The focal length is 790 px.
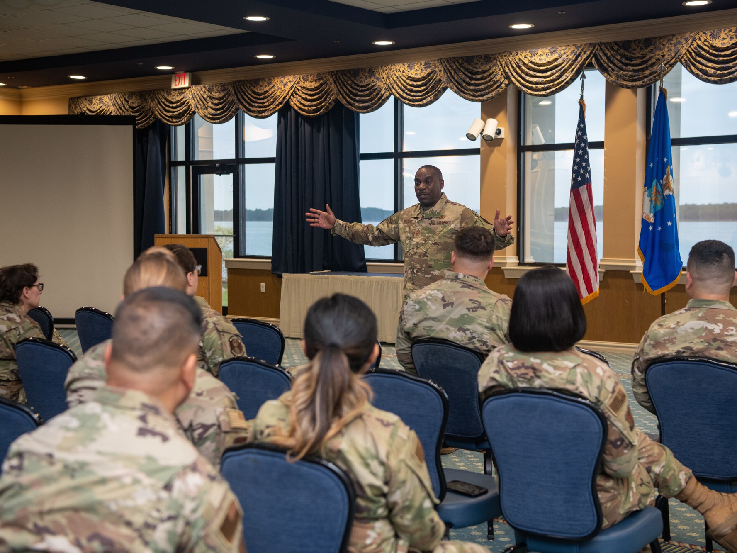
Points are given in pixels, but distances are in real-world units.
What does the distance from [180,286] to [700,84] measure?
7.06 m

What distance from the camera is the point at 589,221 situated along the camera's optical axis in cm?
738

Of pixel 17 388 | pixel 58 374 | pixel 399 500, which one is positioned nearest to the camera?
pixel 399 500

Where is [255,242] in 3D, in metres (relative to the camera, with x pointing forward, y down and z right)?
(11.12, -0.48, -1.59)

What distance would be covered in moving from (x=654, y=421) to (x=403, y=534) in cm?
415

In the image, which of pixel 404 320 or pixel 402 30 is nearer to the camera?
pixel 404 320

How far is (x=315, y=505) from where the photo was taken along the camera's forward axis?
1.66m

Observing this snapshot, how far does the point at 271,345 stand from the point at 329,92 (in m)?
6.23

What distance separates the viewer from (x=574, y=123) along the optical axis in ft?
28.2

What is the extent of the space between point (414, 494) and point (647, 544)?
1.08 meters

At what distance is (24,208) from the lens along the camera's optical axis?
10.7 m

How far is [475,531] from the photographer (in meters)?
3.60

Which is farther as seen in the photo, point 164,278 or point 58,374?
point 58,374

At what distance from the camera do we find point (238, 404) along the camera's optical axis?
10.4ft

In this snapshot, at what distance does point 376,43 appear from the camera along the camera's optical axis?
871 centimetres

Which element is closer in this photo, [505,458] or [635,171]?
[505,458]

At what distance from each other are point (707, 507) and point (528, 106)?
6713mm

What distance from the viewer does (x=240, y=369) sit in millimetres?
3144

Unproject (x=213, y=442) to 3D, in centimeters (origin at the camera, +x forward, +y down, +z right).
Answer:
(205, 43, -40)

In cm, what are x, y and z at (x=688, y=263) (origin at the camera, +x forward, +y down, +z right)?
(323, -5, 131)

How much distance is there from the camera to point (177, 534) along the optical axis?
131cm

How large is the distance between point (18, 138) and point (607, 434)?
402 inches

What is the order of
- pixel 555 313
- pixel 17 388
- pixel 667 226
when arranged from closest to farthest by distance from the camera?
pixel 555 313
pixel 17 388
pixel 667 226
